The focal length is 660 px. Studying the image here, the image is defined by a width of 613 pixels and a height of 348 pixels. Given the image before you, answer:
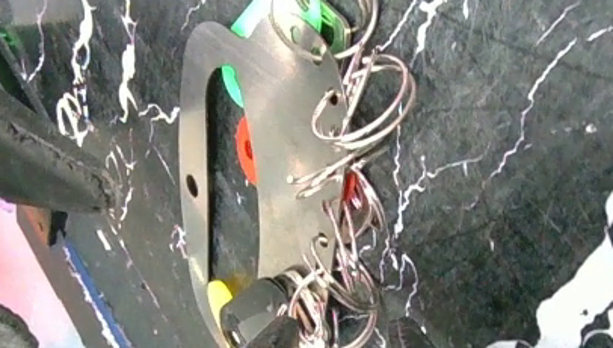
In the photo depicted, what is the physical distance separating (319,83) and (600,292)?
0.080 metres

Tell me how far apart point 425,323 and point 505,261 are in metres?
0.032

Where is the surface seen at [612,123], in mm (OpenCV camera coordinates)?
(51, -9, 106)

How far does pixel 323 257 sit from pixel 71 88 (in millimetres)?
173

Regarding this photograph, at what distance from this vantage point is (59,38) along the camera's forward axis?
294mm

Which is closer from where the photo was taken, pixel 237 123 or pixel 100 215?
pixel 237 123

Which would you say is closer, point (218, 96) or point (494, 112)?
point (494, 112)

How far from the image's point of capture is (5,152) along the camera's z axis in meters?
0.157

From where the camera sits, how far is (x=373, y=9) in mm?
144

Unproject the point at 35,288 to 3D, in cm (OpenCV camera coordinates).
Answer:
(-18.4, 7.9, 46.0)

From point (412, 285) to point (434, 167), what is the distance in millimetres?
31

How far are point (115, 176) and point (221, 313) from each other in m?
0.088

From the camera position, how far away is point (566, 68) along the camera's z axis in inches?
4.34

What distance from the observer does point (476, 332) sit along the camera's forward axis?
141 mm

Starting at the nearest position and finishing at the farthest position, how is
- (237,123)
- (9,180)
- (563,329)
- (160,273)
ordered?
(563,329) → (9,180) → (237,123) → (160,273)

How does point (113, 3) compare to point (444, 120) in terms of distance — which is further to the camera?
point (113, 3)

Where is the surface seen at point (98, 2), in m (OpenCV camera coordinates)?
(-0.074, -0.061, 0.253)

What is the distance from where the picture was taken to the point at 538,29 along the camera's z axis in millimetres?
113

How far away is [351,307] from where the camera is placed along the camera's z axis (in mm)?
171

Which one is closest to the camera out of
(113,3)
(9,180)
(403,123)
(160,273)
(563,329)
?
(563,329)

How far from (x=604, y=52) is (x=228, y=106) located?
0.390ft

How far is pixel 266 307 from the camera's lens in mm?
203

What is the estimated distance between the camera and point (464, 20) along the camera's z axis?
0.412 ft
